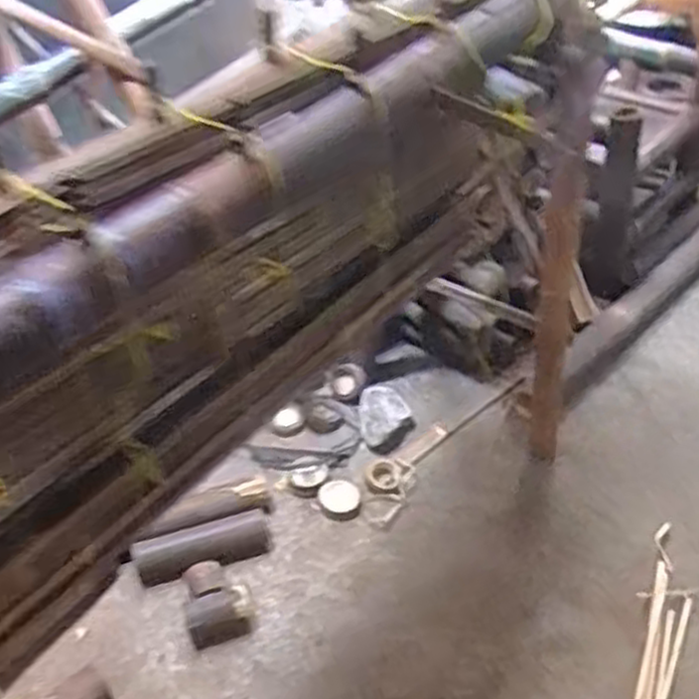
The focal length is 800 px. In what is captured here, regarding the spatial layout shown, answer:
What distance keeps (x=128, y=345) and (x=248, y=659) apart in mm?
757

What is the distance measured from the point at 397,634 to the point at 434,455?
0.405 meters

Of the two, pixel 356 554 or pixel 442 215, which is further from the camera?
pixel 356 554

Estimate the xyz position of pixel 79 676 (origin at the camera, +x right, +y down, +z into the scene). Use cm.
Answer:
(-43.3, 52.5, 128.0)

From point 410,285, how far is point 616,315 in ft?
3.203

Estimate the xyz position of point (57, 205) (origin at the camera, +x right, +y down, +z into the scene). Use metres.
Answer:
(-0.252, -0.125, 0.689)

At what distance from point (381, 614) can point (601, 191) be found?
1208 millimetres

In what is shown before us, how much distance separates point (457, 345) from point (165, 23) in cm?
90.5

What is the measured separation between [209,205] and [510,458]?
1119mm

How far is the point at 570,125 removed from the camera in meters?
1.406

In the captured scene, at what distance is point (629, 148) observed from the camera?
1975 mm

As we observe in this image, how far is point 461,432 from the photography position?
1756 millimetres

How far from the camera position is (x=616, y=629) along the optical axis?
1.422 metres

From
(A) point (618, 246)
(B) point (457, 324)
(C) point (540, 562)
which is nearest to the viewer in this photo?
(C) point (540, 562)

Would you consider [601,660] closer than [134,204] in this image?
No

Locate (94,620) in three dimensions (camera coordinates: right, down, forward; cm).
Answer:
(-45.1, 48.0, 141.3)

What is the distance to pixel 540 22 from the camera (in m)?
1.051

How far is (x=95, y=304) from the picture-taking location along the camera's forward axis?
686 millimetres

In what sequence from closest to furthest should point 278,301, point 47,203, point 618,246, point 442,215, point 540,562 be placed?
point 47,203 < point 278,301 < point 442,215 < point 540,562 < point 618,246

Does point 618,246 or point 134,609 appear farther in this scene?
point 618,246

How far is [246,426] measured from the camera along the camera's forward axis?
3.360ft

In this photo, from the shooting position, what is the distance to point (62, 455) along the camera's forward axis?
2.748 ft

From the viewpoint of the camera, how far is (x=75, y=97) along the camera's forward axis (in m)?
1.493
